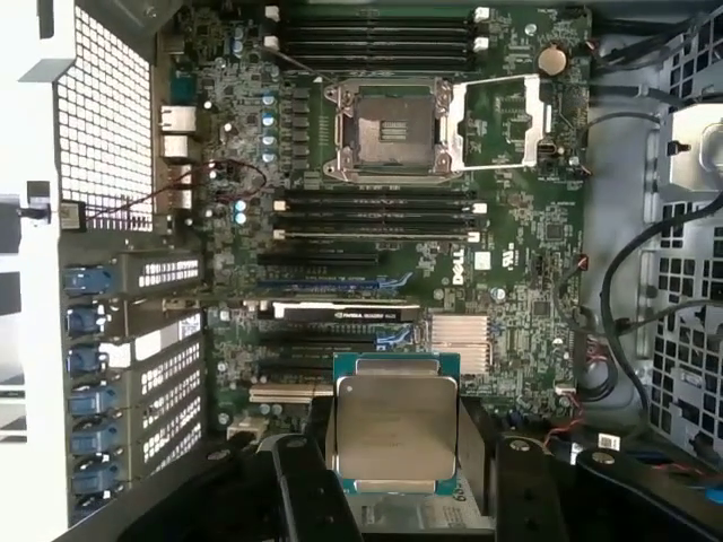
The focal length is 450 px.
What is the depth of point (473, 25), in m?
0.313
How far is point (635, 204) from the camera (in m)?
0.349
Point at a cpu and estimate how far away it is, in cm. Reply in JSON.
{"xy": [398, 427], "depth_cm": 15.9}
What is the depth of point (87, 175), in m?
0.230
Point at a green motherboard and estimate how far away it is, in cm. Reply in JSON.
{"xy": [532, 272], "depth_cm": 33.8}
